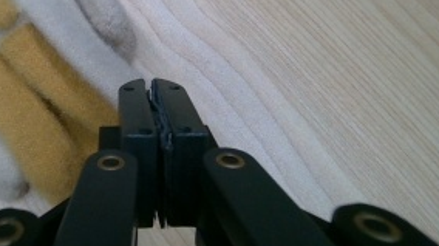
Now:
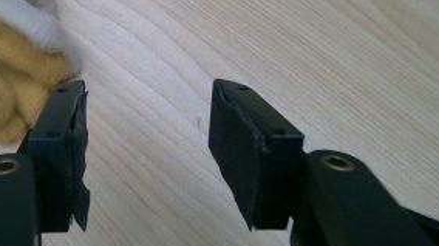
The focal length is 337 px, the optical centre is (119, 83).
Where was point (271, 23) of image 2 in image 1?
[380, 103]
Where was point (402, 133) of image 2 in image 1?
out of view
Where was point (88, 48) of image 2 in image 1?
hidden
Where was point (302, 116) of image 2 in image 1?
hidden
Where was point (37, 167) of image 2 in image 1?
on the gripper
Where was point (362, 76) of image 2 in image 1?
out of view
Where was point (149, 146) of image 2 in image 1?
hidden
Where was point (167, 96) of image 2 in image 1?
hidden
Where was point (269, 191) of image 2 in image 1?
on the gripper
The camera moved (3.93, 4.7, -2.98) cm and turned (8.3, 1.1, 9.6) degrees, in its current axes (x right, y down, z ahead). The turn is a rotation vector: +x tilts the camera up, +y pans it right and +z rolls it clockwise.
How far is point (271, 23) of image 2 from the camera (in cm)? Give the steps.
Same point in image 1: (380, 103)
Lens distortion: small
Without the rotation = (380, 103) rotated by (-8.3, -1.1, -9.6) degrees = (376, 108)
Parallax in x = 376 - 271 = 105 px
Pixels from centre = 376 - 119 = 257 px
Depth = (focal length * move right - pixels from centre * move ahead) / parallax = (337 * 3.93 - 257 * (-2.98)) / 105 = (1324.41 - (-765.86)) / 105 = 2090.27 / 105 = 19.9 cm
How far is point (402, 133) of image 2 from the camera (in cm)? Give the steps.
Same point in image 1: out of view, so can't triangulate
Depth by eye: about 16.8 cm
